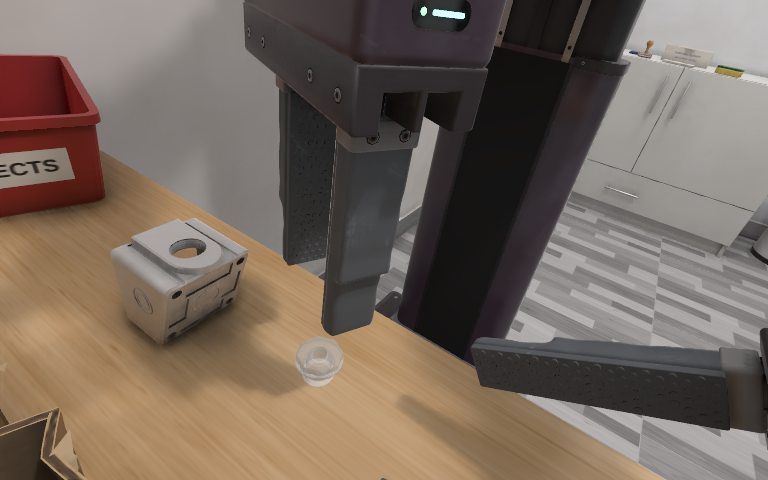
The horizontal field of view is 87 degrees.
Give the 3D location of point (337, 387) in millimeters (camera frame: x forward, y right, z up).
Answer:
(251, -29, -92)

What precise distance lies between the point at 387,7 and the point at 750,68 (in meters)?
2.805

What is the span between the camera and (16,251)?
12.21 inches

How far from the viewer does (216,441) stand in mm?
213

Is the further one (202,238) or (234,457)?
(202,238)

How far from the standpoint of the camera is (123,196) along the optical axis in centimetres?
39.5

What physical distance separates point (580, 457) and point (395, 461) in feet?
0.361

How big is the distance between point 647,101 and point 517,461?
7.367 ft

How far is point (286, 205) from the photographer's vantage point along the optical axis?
0.213m

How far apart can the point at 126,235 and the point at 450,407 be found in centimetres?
29.9

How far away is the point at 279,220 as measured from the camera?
41.72 inches

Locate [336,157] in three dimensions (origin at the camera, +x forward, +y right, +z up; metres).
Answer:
(0.147, -0.017, 0.030)

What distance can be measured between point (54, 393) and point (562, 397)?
0.871 feet

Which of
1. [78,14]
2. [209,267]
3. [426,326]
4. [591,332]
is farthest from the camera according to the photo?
[591,332]

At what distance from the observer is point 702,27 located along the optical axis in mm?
2077

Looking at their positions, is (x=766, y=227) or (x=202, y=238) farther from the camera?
(x=766, y=227)

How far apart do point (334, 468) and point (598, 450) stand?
0.515ft

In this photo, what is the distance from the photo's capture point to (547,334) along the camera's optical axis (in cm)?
140.3

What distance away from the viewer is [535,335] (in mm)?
1390

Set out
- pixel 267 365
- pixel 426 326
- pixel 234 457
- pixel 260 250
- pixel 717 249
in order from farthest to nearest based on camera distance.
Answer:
pixel 717 249 → pixel 426 326 → pixel 260 250 → pixel 267 365 → pixel 234 457

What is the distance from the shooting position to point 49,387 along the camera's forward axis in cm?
22.4

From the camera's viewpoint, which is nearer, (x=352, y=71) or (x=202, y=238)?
(x=352, y=71)

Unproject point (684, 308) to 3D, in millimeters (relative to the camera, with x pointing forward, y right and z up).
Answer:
(1649, 1231, -281)
